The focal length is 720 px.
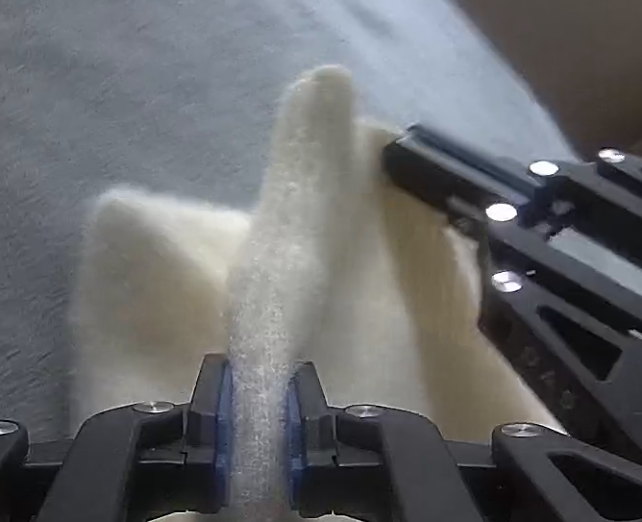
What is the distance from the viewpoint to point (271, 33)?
13.72 inches

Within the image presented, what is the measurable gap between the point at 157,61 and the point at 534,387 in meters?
0.177

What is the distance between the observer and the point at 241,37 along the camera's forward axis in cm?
32.1

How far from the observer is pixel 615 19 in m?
1.572

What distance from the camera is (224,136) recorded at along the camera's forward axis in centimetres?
27.2

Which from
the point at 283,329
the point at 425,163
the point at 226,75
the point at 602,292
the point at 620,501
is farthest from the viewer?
the point at 226,75

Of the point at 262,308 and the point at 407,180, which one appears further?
the point at 407,180

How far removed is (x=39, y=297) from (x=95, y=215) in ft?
0.117

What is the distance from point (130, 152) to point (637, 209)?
16.7cm

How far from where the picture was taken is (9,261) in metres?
0.167

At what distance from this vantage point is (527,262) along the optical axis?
0.688 ft

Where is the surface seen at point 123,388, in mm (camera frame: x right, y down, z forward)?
(-49, 32, 173)

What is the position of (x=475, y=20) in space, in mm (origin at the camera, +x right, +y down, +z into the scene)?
(361, -544, 1558)

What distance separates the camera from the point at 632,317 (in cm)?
18.9

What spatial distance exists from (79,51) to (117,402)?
4.80 inches

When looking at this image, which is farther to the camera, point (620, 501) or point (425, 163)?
point (425, 163)

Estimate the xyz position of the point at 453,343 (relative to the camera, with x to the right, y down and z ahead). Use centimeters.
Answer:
(4.1, 2.6, 22.1)

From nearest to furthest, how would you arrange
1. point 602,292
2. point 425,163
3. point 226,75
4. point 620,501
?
1. point 620,501
2. point 602,292
3. point 425,163
4. point 226,75

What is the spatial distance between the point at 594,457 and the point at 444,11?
690mm

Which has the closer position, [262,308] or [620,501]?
[620,501]

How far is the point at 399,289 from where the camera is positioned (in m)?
0.227

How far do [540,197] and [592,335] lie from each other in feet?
0.208

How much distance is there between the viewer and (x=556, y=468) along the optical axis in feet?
0.311
